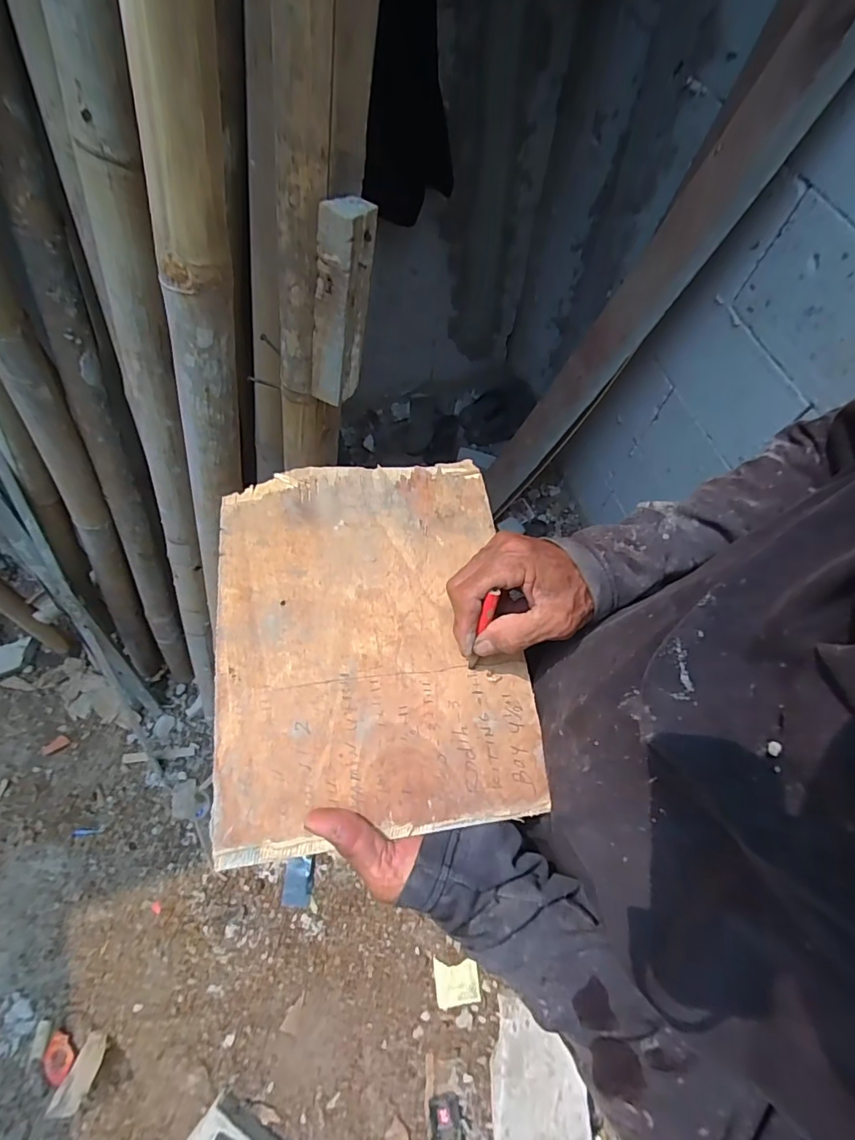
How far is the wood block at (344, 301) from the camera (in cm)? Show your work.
Endpoints: (348, 195), (338, 407)
True size ~ 22.9 cm
Size in the image = sqrt((348 - 338)**2 + (407 - 195)**2) = 212 px
Focal length ~ 490 px
Distance = focal length * true size / size in the image = 490 * 22.9 / 212 = 52.9 cm
